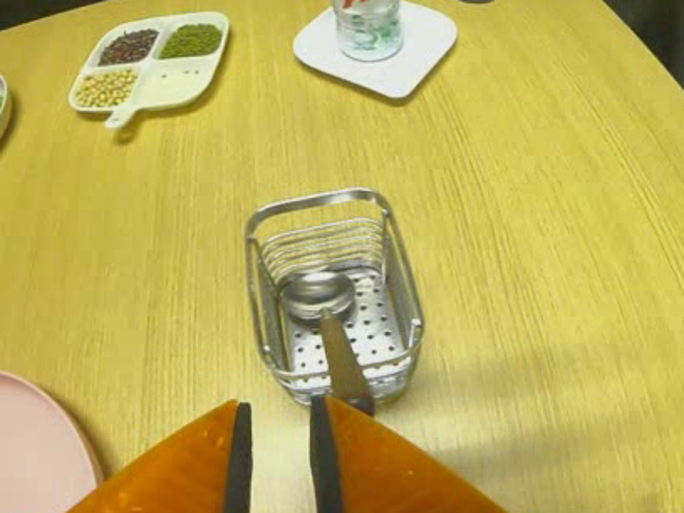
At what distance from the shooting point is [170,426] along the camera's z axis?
0.306 meters

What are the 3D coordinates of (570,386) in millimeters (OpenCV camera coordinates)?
(134, 90, 296)

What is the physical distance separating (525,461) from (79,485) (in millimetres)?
254

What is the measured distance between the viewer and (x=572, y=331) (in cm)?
31.6

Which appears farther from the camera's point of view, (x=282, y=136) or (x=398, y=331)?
(x=282, y=136)

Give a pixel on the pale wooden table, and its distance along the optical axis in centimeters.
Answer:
(537, 237), 35.6 centimeters

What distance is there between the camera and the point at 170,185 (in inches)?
16.37

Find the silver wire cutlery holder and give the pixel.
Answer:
(381,341)

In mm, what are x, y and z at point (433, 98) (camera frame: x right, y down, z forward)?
(80, -151, 443)

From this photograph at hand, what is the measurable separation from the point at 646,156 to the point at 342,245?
0.258 metres

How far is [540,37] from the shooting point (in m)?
0.481

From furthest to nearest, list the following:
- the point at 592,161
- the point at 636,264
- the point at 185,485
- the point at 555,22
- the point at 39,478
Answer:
the point at 555,22 > the point at 592,161 > the point at 636,264 > the point at 39,478 > the point at 185,485

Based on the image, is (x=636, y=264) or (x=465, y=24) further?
(x=465, y=24)

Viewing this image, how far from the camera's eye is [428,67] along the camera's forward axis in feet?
1.493

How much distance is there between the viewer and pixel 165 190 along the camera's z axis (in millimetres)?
412

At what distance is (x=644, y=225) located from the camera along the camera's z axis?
1.151 ft

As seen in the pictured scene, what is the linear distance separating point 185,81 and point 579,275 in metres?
0.385

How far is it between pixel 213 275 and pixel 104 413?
0.129 meters

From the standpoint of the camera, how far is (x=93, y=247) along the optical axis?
15.24 inches

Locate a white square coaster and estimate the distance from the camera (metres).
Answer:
(398, 76), 0.453 metres
